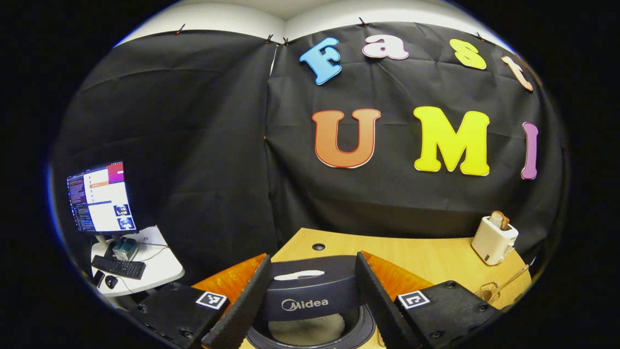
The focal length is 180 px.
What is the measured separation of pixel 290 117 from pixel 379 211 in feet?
2.179

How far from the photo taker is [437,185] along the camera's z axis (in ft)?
1.734

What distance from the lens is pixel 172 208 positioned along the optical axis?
618 millimetres

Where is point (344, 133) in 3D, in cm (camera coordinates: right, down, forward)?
(14.7, -20.0, 71.1)

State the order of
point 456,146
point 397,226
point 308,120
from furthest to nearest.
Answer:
point 308,120 > point 397,226 > point 456,146

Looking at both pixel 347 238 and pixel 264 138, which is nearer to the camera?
pixel 347 238

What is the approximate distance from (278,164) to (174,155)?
53.4cm

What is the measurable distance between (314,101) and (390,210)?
0.663m

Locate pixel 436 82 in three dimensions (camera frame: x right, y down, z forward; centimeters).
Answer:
(48.0, -41.8, 44.5)

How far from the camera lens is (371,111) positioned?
2.096 feet

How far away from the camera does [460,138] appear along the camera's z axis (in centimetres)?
43.8

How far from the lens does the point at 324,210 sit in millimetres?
777

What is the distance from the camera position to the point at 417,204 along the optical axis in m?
0.577

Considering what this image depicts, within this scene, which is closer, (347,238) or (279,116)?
(347,238)

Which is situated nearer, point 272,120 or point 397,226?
point 397,226

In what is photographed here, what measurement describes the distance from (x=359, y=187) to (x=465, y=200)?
1.523 feet

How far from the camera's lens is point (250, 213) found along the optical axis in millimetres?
885

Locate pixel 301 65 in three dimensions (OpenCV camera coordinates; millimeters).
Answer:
(-58, -710, 805)

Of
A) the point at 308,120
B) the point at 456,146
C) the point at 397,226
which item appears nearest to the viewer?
the point at 456,146

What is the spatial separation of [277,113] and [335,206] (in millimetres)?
624

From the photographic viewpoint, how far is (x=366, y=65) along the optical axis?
24.02 inches

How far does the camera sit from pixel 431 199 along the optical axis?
0.547 m

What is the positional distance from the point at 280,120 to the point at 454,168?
842mm
